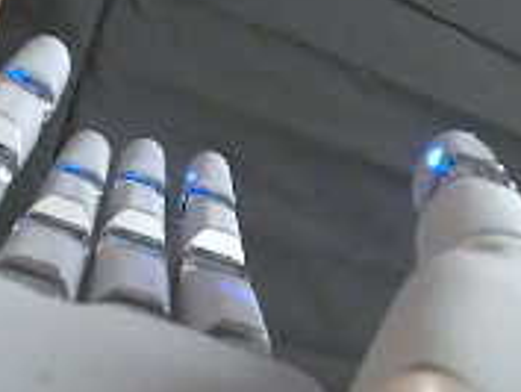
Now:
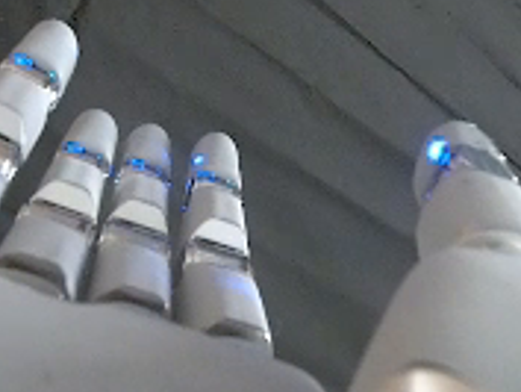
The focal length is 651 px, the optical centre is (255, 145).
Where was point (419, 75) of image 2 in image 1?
[474, 26]
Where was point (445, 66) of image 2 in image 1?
[502, 8]
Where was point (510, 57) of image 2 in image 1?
out of view
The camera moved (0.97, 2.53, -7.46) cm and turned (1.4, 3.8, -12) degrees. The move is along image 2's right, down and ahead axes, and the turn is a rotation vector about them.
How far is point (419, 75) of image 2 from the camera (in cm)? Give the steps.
In image 1: (474, 26)
Lens distortion: small, but non-square pixels can throw off triangulation
Depth ≈ 84.6 cm
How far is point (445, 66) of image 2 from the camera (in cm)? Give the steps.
In image 1: (502, 8)
Lens distortion: small, but non-square pixels can throw off triangulation
Depth ≈ 85.8 cm
